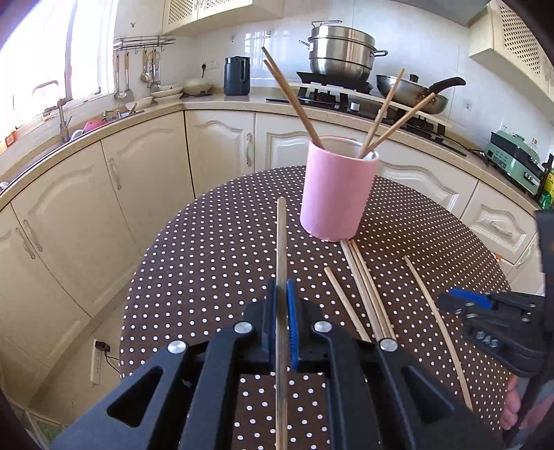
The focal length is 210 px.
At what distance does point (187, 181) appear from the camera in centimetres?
104.2

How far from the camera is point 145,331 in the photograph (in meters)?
0.150

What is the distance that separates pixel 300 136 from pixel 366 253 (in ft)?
1.843

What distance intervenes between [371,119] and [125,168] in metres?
0.934

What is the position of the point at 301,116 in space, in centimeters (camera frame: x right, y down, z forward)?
(2.5, -13.0, 21.4)

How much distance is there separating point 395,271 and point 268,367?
21.8 centimetres

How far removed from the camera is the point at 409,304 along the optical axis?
0.191 meters

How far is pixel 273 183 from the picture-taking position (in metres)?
0.364

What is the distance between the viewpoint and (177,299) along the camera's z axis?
182mm

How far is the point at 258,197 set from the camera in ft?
1.075

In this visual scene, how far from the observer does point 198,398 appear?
0.040m

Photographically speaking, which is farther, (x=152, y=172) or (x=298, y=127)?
(x=152, y=172)

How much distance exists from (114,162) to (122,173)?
6.6 centimetres

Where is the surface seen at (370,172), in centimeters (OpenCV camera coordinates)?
(9.7, -6.3, 20.6)

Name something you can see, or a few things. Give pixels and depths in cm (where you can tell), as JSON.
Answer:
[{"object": "wok", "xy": [411, 92], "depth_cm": 52.0}, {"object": "bright window", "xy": [38, 51]}, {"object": "tap", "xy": [59, 107]}, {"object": "gas hob", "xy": [364, 100], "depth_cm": 64.1}, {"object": "pale countertop", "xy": [215, 101], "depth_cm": 72.8}, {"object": "stainless steamer pot", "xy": [341, 48]}]

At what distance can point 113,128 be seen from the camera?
1.780ft

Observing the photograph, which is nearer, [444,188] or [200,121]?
[444,188]

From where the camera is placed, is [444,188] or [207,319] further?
[444,188]
